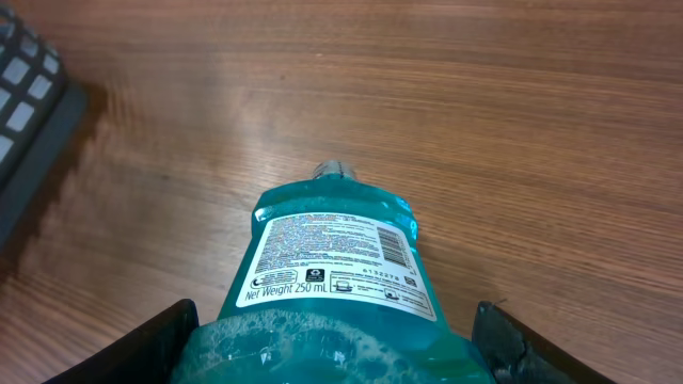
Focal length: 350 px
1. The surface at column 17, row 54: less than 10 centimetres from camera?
nope
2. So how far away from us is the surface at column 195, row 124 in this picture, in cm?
33.7 centimetres
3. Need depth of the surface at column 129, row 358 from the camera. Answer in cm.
6.3 centimetres
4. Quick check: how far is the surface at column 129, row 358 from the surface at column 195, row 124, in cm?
30.7 centimetres
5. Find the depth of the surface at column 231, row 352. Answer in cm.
7.1 centimetres
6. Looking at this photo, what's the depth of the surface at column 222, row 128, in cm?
32.6 centimetres
